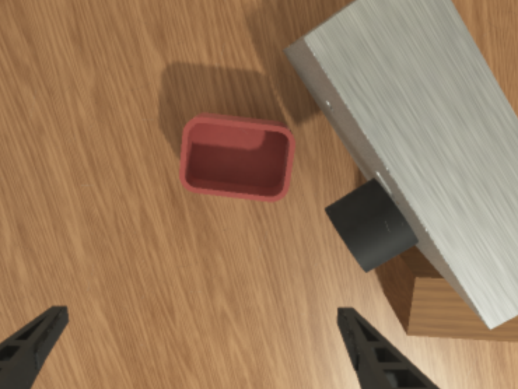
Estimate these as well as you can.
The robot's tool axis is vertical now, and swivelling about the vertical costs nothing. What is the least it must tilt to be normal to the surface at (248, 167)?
Around 0°
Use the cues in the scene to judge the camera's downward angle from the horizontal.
Around 73°
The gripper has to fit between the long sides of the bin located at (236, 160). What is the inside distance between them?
Around 6 centimetres
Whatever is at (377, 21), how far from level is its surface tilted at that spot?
Around 0°
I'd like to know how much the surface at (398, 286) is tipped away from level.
Around 90°
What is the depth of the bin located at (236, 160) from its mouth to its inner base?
Around 3 centimetres
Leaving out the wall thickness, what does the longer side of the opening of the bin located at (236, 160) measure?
Around 8 centimetres
